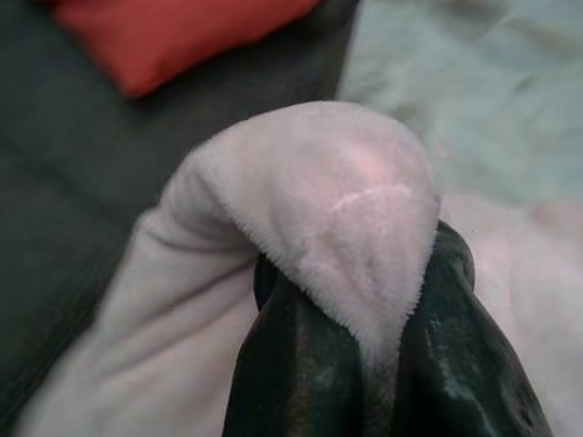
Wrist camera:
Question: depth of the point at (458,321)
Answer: 56 millimeters.

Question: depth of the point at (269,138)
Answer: 80 millimeters.

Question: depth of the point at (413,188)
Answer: 65 millimeters.

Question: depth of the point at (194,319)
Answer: 111 millimeters.

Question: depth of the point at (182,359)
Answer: 110 millimeters.

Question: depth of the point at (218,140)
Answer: 92 millimeters.

